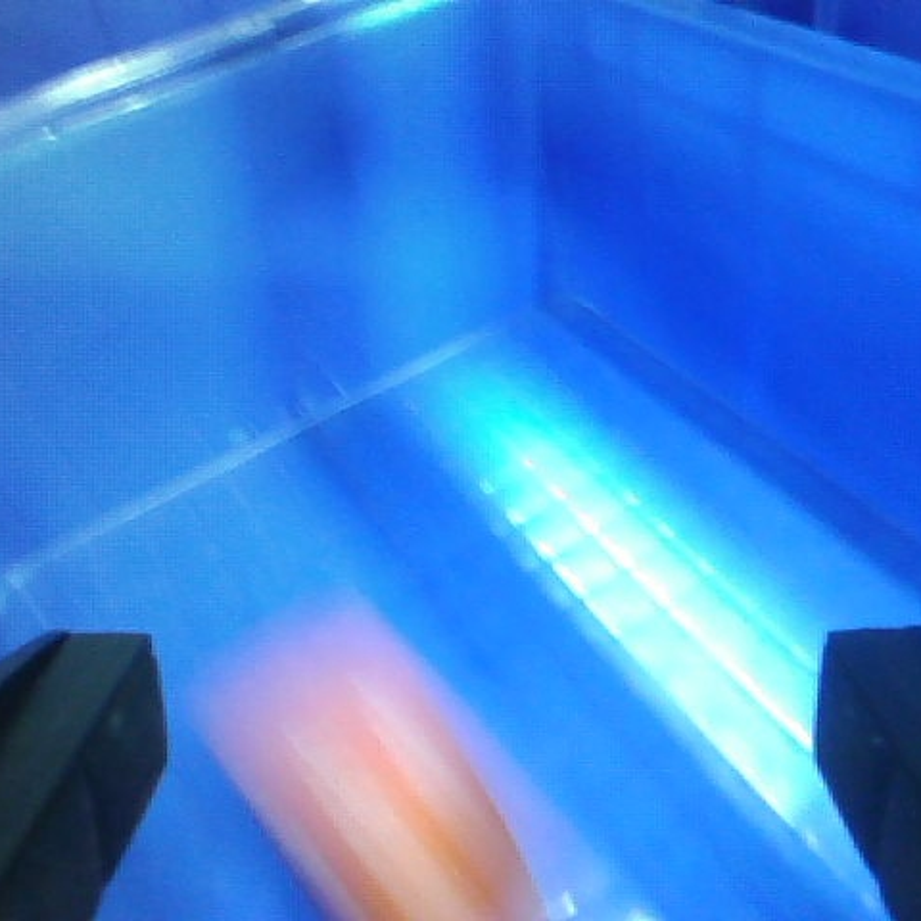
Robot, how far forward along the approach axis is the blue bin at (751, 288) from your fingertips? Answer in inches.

9.6

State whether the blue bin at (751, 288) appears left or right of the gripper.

right

